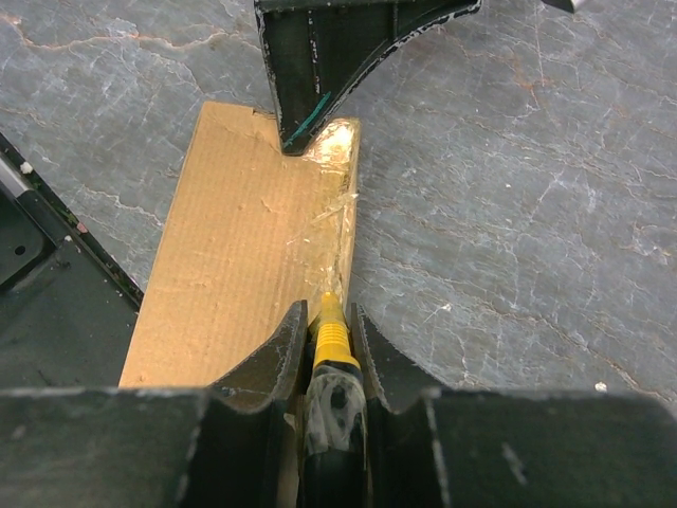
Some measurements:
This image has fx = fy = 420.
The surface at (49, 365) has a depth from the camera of 24 cm.
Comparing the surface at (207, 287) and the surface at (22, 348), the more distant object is the surface at (22, 348).
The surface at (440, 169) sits 28 cm from the camera.
